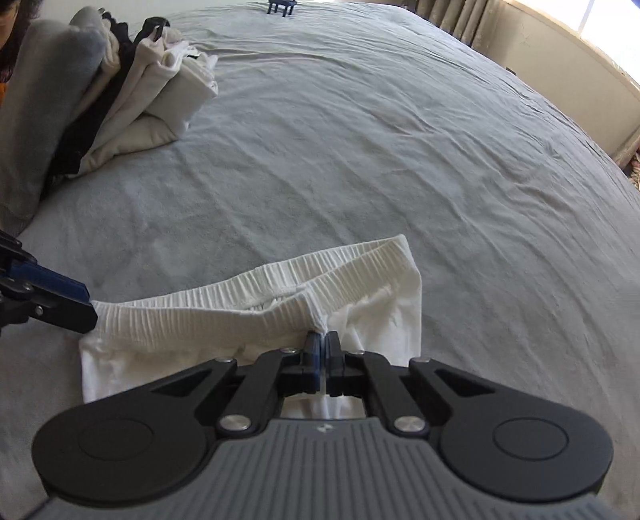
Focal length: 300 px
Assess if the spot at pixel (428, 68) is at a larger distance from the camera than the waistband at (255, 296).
yep

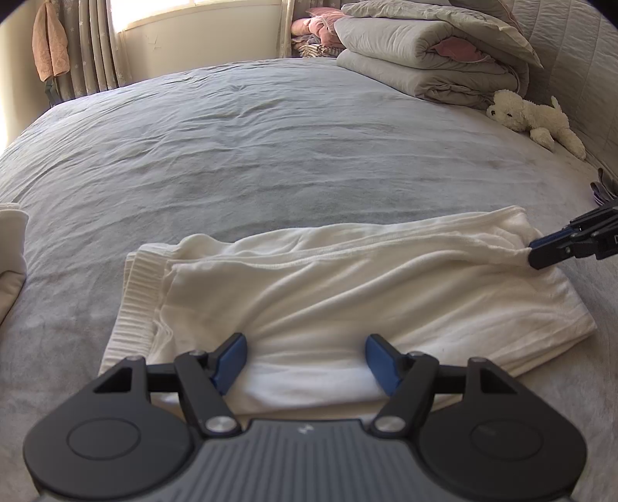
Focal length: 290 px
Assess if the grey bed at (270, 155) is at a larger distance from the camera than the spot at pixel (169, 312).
yep

